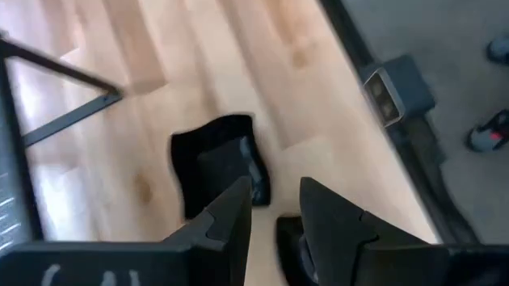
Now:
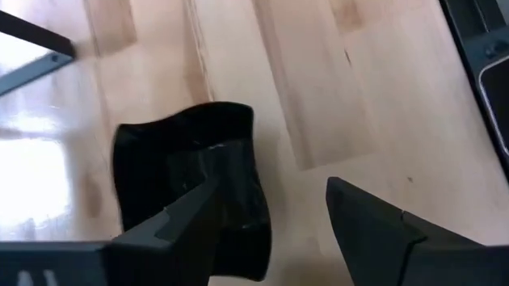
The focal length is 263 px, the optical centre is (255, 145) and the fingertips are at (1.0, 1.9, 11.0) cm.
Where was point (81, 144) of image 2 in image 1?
[131, 154]
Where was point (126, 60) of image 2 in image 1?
[161, 95]
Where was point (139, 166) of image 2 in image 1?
[184, 160]
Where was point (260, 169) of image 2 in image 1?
[260, 153]
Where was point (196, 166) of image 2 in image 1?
[219, 157]
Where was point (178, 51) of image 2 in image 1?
[197, 87]
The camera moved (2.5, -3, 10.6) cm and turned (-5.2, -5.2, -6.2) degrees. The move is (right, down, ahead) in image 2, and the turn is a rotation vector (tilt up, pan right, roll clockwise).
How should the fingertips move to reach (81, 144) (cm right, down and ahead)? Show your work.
Same point in image 1: (131, 154)
Lens distortion: small
With the camera's turn undone = (131, 154) rotated by (5.2, 5.2, 6.2) degrees = (160, 119)
Shift in x = 160 − 81 = 79 px
Pixels from centre = 160 − 255 = -95 px
Depth = (focal length × move right − pixels from centre × move ahead) ÷ shift = (263 × 2.5 − (-95) × 10.6) ÷ 79 = (657.5 − (-1007)) ÷ 79 = 1664.5 ÷ 79 = 21.1 cm
Right of the camera ≈ -14.2 cm
Down from the camera ≈ -0.1 cm
Offset = (right, down, depth) − fingertips = (-14.2, -0.1, 21.1) − (1.0, 1.9, 11.0) = (-15.2, -2.0, 10.1) cm
Between the fingers? no
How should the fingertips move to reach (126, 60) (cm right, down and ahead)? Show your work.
Same point in image 1: (161, 95)
Lens distortion: small
With the camera's turn undone = (161, 95) rotated by (5.2, 5.2, 6.2) degrees = (192, 63)
Shift in x = 192 − 126 = 66 px
Pixels from centre = 192 − 255 = -63 px
Depth = (focal length × move right − pixels from centre × move ahead) ÷ shift = (263 × 2.5 − (-63) × 10.6) ÷ 66 = (657.5 − (-667.8)) ÷ 66 = 1325.3 ÷ 66 = 20.1 cm
Right of the camera = (x − centre x) × depth ÷ focal length = (126 − 255) × 20.1 ÷ 263 = -9.9 cm
Down from the camera = (y − centre y) × depth ÷ focal length = (60 − 145) × 20.1 ÷ 263 = -6.5 cm
Offset = (right, down, depth) − fingertips = (-9.9, -6.5, 20.1) − (1.0, 1.9, 11.0) = (-10.9, -8.4, 9.1) cm
Between the fingers? no
